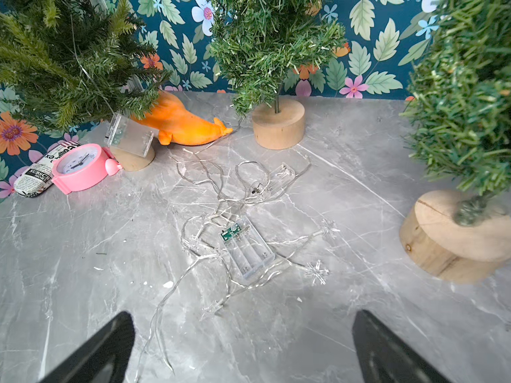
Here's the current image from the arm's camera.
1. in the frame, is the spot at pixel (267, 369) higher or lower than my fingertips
Lower.
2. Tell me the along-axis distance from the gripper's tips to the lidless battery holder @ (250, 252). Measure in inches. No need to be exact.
8 inches.
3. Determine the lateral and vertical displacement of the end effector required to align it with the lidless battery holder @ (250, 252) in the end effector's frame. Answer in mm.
Right by 17 millimetres, then down by 127 millimetres.
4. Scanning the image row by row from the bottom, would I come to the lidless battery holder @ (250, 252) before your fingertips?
No.
